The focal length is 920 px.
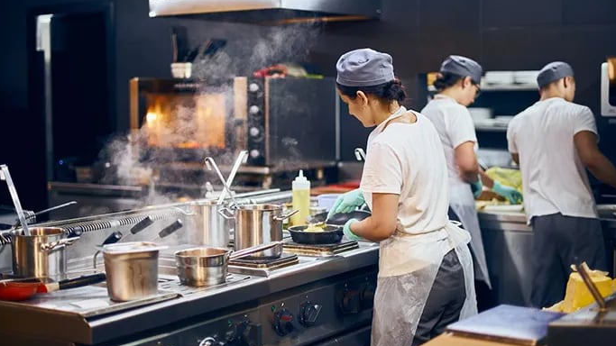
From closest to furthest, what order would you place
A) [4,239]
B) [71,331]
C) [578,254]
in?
1. [71,331]
2. [4,239]
3. [578,254]

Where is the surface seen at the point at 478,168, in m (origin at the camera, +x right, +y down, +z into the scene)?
(0.99, -0.03, 5.38)

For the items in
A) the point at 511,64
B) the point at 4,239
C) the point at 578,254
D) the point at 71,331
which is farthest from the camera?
the point at 511,64

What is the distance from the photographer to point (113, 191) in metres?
6.53

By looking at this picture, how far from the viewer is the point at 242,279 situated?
3.38m

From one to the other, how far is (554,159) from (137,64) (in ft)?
13.6

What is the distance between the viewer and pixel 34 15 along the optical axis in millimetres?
8645

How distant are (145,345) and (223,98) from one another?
128 inches

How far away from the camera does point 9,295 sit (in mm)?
2956

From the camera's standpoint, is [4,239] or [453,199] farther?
[453,199]

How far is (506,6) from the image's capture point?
6.21 metres

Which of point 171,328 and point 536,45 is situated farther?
point 536,45

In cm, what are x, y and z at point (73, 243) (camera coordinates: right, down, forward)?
(-90, 27, 354)

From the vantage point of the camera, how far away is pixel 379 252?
13.1 ft

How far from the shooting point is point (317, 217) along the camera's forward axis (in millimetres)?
4594

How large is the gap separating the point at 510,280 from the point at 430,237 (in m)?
2.22

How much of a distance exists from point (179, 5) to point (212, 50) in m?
1.09

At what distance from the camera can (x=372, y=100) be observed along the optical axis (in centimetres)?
358

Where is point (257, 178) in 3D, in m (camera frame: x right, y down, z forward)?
(-0.33, 0.04, 5.99)

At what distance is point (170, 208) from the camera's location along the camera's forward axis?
13.6 ft

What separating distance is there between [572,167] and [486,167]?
3.96 feet

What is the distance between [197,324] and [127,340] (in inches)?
11.9

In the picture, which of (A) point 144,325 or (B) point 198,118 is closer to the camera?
(A) point 144,325
